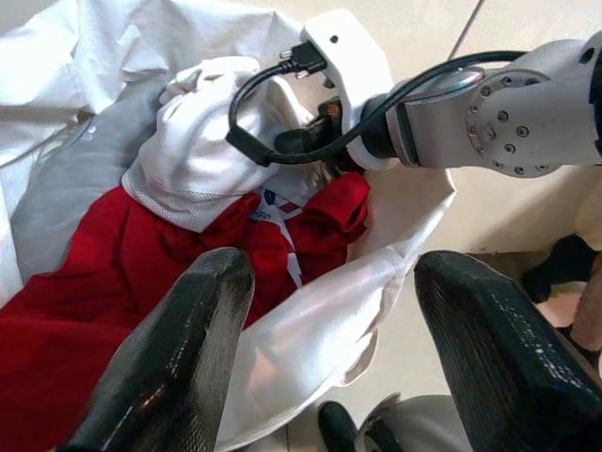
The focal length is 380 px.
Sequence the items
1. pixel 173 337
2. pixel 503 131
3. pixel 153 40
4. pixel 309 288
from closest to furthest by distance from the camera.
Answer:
1. pixel 173 337
2. pixel 503 131
3. pixel 309 288
4. pixel 153 40

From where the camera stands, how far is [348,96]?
0.240m

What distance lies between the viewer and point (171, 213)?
1.057ft

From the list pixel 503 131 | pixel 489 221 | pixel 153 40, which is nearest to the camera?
pixel 503 131

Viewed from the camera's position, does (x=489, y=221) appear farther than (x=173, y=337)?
Yes

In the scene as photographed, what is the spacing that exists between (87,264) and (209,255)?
24.9 centimetres

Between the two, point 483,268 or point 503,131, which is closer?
point 483,268

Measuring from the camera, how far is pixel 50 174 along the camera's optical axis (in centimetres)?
33.5

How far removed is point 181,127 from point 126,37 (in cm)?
13.1

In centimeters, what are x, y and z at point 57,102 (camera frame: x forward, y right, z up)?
(30.8, -20.5, 10.5)

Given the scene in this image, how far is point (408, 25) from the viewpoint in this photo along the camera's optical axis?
1.303 feet

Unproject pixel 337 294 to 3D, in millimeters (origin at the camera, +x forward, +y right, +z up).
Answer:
(234, 19, -40)

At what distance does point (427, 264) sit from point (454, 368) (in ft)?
0.088

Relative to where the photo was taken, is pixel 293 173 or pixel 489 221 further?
pixel 489 221

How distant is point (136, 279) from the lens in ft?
0.955

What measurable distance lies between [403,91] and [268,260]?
17.2 centimetres

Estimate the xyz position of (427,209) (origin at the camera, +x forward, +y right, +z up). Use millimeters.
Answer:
(294, 94, 15)

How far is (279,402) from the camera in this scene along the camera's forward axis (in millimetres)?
210

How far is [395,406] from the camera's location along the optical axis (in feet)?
1.305

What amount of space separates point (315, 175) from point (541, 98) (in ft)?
0.753

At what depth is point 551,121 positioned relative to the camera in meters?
0.162

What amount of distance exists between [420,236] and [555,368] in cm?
21.2

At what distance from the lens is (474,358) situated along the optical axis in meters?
0.071
